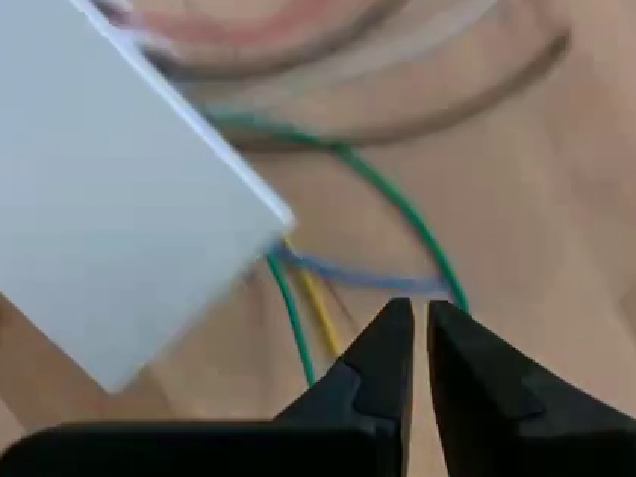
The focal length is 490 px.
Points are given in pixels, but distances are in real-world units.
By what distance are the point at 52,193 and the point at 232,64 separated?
0.07 metres

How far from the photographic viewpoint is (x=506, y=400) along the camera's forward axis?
6.0cm

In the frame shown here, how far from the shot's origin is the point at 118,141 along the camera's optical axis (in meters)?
0.09

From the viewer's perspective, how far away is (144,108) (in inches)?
3.44

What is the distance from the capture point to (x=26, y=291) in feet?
0.31

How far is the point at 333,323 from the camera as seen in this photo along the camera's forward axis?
0.15 metres

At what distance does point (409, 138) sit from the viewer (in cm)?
13.6

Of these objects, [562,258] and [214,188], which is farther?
[562,258]

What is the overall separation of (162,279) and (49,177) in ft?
0.08

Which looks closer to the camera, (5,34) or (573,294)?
(5,34)

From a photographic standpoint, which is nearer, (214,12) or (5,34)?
(5,34)

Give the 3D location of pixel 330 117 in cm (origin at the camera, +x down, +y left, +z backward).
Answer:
(-3.4, -0.4, -13.8)

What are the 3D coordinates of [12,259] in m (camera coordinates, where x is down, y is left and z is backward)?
(0.004, 0.053, -0.093)

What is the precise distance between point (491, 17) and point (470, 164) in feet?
0.13

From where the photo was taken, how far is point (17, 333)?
160 mm

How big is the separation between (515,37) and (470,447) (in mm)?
108

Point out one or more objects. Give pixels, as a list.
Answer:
- grey-blue wire (424, 283)

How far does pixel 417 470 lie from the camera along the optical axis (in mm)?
152
